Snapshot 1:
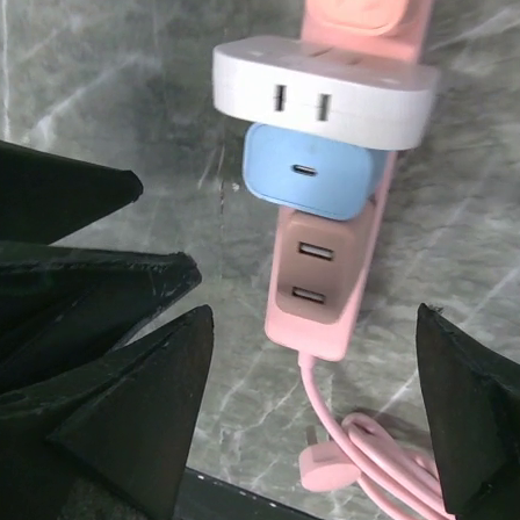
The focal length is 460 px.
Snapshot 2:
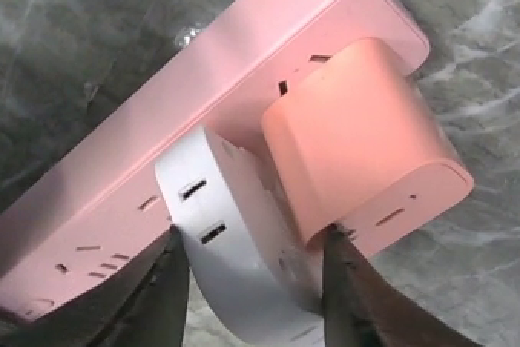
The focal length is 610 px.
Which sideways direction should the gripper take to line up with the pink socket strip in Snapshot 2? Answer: left
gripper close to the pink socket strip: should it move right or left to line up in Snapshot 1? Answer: right
